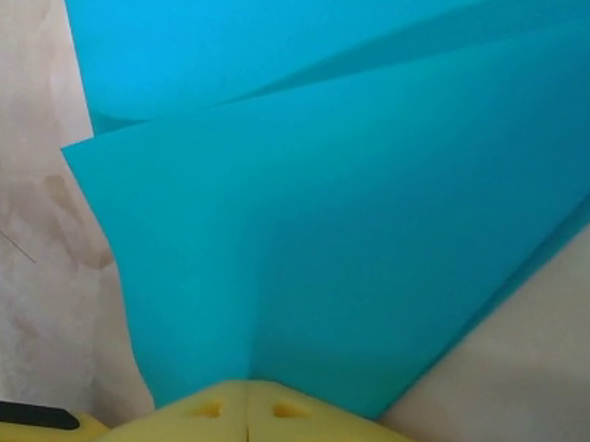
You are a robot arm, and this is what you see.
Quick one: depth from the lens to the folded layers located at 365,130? about 7.0cm
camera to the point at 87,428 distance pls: about 11.3cm
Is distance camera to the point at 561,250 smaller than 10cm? yep
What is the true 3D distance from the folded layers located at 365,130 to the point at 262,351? about 4.0cm
